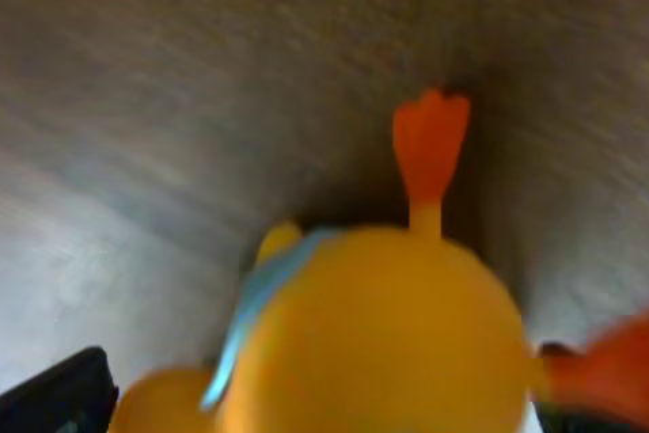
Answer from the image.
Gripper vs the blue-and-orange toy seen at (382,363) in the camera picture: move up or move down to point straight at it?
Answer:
up
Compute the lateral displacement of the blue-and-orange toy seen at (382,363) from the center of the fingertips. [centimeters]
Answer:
right 0.9
